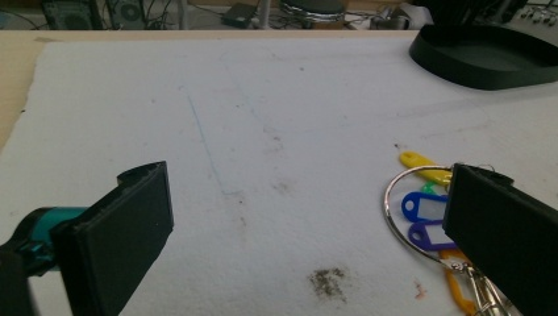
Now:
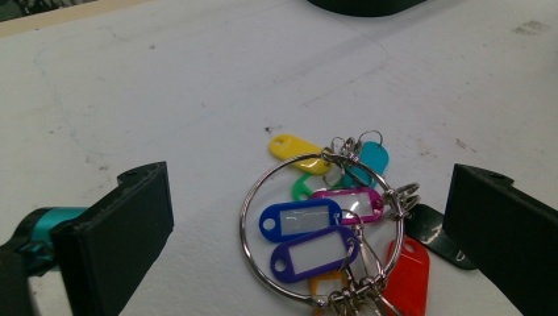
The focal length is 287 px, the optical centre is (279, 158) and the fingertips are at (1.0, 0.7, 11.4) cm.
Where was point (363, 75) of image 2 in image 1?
[470, 128]
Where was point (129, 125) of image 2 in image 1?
[292, 116]
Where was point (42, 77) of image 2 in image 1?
[226, 69]
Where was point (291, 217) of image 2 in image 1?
[427, 205]
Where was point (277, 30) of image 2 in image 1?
[396, 80]
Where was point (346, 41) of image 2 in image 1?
[454, 101]
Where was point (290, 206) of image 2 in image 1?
[428, 196]
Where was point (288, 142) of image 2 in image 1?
[415, 158]
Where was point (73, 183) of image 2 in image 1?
[256, 142]
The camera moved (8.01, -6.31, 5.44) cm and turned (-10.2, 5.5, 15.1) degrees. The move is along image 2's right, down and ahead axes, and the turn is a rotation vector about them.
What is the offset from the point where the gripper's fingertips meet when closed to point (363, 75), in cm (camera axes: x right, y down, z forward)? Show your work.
In image 1: (470, 128)
Lens distortion: small
Corrected for the turn = (470, 128) rotated by (10.2, -5.5, -15.1) degrees = (420, 33)
Disparity in x = 420 - 363 = 57 px
Pixels from centre = 420 - 279 = 141 px
Depth = (focal length · move right - pixels from centre · move ahead) / disparity = (287 · 8.01 - 141 · 5.44) / 57 = (2298.87 - 767.04) / 57 = 1531.83 / 57 = 26.9 cm
Right of the camera ≈ 8.0 cm
Down from the camera ≈ -7.7 cm
From the fingertips = (right, down, depth) - fingertips = (8.0, -7.7, 26.9) - (1.0, 0.7, 11.4) = (7.0, -8.4, 15.5) cm
Between the fingers? no
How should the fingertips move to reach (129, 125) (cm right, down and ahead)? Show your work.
In image 1: (292, 116)
Lens distortion: small
Corrected for the turn = (292, 116) rotated by (10.2, -5.5, -15.1) degrees = (246, 64)
Disparity in x = 246 - 129 = 117 px
Pixels from centre = 246 - 279 = -33 px
Depth = (focal length · move right - pixels from centre · move ahead) / disparity = (287 · 8.01 - (-33) · 5.44) / 117 = (2298.87 - (-179.52)) / 117 = 2478.39 / 117 = 21.2 cm
Right of the camera = (x - centre x) · depth / focal length = (129 - 279) · 21.2 / 287 = -11.1 cm
Down from the camera = (y - centre y) · depth / focal length = (125 - 158) · 21.2 / 287 = -2.4 cm
From the fingertips = (right, down, depth) - fingertips = (-11.1, -2.4, 21.2) - (1.0, 0.7, 11.4) = (-12.1, -3.1, 9.8) cm
Between the fingers? no
